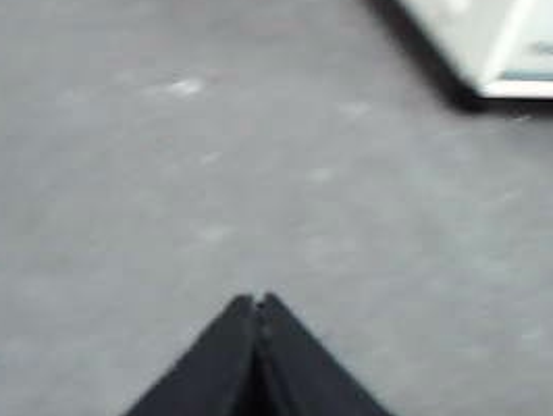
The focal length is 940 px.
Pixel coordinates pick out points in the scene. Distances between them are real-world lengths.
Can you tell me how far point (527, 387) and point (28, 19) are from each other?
30.9 cm

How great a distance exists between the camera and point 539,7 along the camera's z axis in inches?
18.23

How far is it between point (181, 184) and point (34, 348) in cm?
11.5

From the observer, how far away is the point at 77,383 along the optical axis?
0.32 meters

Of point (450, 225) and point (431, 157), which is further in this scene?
point (431, 157)

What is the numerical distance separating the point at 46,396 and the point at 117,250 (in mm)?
76

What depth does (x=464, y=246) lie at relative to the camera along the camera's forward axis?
429 mm

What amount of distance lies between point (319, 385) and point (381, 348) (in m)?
0.27

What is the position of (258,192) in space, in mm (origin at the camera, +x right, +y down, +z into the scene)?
(-8, -7, 424)

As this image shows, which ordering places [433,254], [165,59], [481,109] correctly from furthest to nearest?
[481,109], [165,59], [433,254]

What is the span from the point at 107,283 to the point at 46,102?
12.0cm

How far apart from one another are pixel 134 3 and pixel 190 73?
77 millimetres

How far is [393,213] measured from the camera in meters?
0.44

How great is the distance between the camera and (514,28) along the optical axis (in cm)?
46.9

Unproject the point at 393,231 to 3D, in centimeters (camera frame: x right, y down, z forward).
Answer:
(5.3, 1.1, 42.5)

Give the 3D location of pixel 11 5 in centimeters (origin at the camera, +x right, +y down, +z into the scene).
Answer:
(-14.3, -11.0, 50.1)

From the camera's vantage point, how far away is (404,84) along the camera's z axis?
53.4 centimetres

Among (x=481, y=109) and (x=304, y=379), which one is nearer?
(x=304, y=379)

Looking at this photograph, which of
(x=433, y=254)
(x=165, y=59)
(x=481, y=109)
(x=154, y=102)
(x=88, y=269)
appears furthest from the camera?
(x=481, y=109)

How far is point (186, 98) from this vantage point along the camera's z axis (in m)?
0.47

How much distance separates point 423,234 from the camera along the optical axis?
0.43m

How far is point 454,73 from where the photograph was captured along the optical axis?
1.827ft

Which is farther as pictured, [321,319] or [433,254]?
[433,254]
